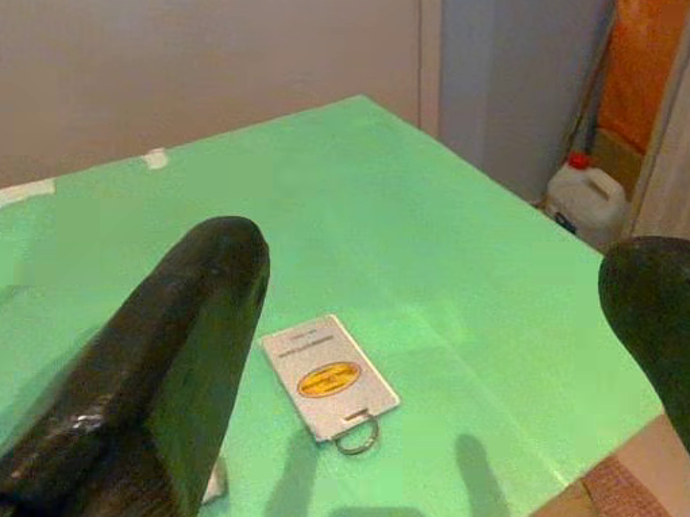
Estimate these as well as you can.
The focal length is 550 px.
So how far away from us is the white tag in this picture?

29.6 cm

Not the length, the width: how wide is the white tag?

4.6 cm

